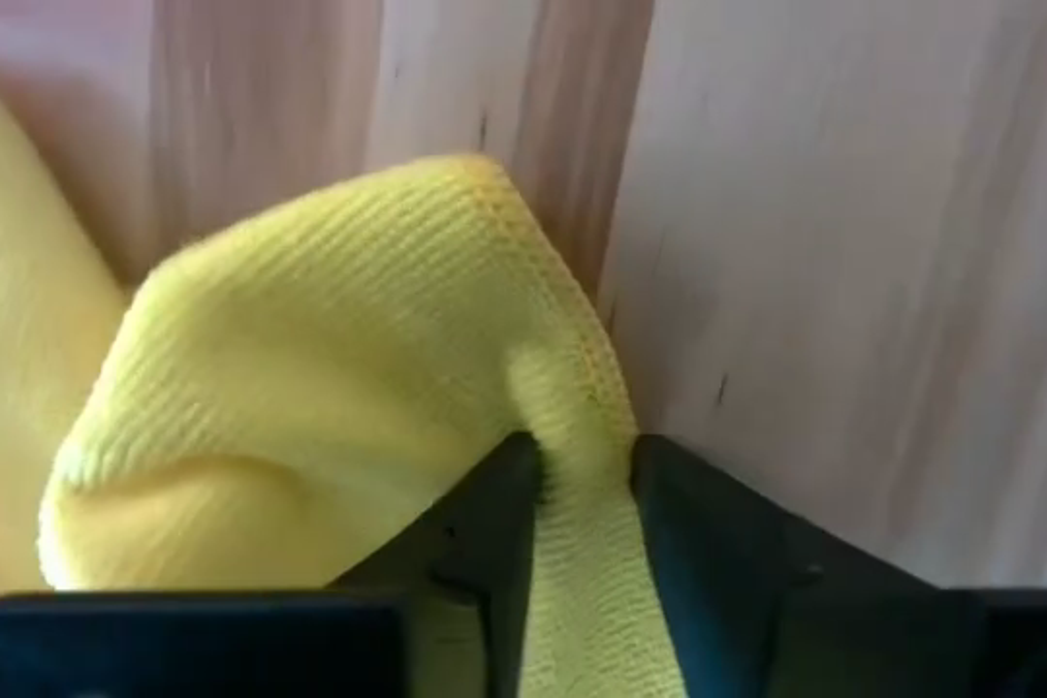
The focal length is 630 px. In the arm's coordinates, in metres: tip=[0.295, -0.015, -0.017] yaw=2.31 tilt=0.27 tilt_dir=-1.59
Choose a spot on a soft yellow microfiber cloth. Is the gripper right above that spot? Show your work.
Soft yellow microfiber cloth: pixel (16, 291)
Going straight down, the gripper lands at: (597, 464)
Error right in the picture ≈ -0.094 m
Error up in the picture ≈ 0.030 m
Picture right, in the arm's axes = (cos(yaw), sin(yaw)) = (cos(2.31), sin(2.31)) = (-0.674, 0.739)
Picture up, in the arm's axes = (-sin(yaw), cos(yaw)) = (-0.739, -0.674)
Move = error right · picture right + error up · picture up = -0.094 · (-0.674, 0.739) + 0.030 · (-0.739, -0.674) = (0.041, -0.090) m
Target = tip + move = (0.295, -0.015) + (0.041, -0.090) = (0.336, -0.105) m
Length of the move = √(0.041² + (-0.090)²) = 0.099 m
Lined up (within 0.02 m)? 0.099 ≥ 0.02, so no
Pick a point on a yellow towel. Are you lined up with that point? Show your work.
Yellow towel: pixel (369, 332)
Going straight down, the gripper lands at: (597, 464)
Error right in the picture ≈ -0.032 m
Error up in the picture ≈ 0.024 m
Picture right, in the arm's axes = (cos(yaw), sin(yaw)) = (cos(2.31), sin(2.31)) = (-0.674, 0.739)
Picture up, in the arm's axes = (-sin(yaw), cos(yaw)) = (-0.739, -0.674)
Move = error right · picture right + error up · picture up = -0.032 · (-0.674, 0.739) + 0.024 · (-0.739, -0.674) = (0.004, -0.040) m
Target = tip + move = (0.295, -0.015) + (0.004, -0.040) = (0.299, -0.055) m
Length of the move = √(0.004² + (-0.040)²) = 0.040 m
Lined up (within 0.02 m)? 0.040 ≥ 0.02, so no
